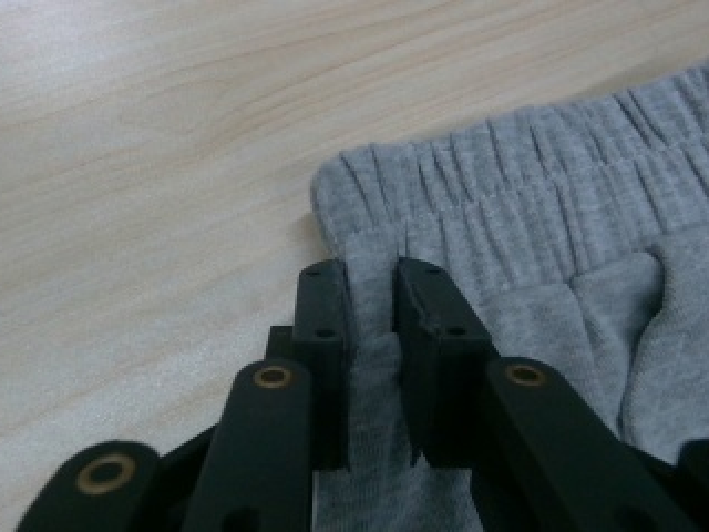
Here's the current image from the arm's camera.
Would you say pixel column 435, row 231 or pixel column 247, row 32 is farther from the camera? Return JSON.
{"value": "pixel column 247, row 32"}
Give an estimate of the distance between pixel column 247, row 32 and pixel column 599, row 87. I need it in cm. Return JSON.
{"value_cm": 11.9}
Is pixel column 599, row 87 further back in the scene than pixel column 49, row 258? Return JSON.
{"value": true}
